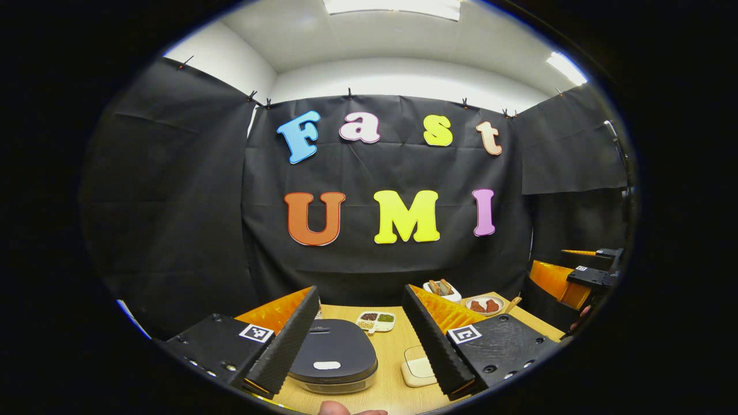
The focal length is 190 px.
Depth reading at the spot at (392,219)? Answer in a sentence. The camera sees the spot at (392,219) at a depth of 90.8 centimeters.
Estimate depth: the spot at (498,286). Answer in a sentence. From the lens, the spot at (498,286) is about 73.0 centimeters away.
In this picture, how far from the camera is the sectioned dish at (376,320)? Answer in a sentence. From the viewpoint of this photo, the sectioned dish at (376,320) is 60.0 centimeters away.
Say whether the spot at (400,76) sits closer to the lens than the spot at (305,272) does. No
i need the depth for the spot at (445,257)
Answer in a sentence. The photo places the spot at (445,257) at a depth of 86.1 centimeters.
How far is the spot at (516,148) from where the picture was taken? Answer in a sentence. Along the camera's viewing axis, the spot at (516,148) is 85.5 centimeters out.
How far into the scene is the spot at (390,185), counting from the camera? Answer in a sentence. The z-distance from the camera to the spot at (390,185) is 92.9 centimeters.
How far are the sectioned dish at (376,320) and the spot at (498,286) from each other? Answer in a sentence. The distance separating the sectioned dish at (376,320) and the spot at (498,286) is roughly 69.5 centimeters.
